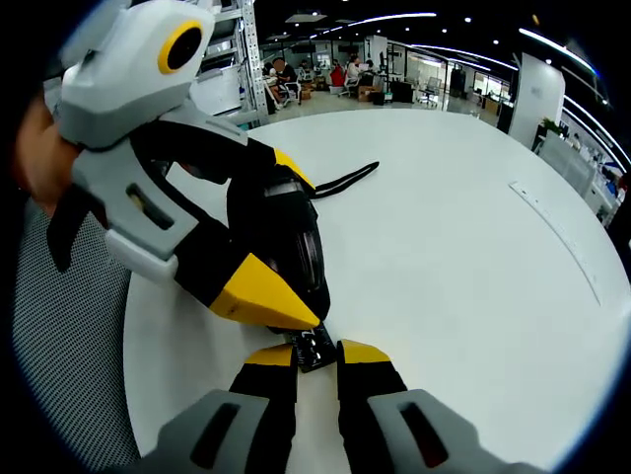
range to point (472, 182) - 24 cm
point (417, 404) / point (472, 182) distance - 32 cm
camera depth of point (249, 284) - 8 cm
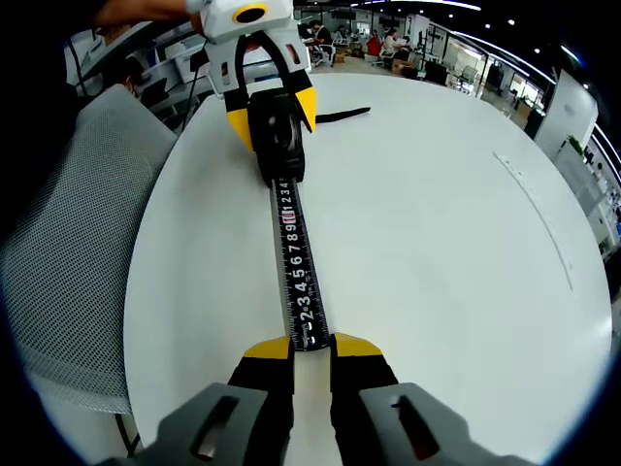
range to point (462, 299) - 13 cm
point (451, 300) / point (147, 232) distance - 31 cm
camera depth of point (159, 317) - 13 cm
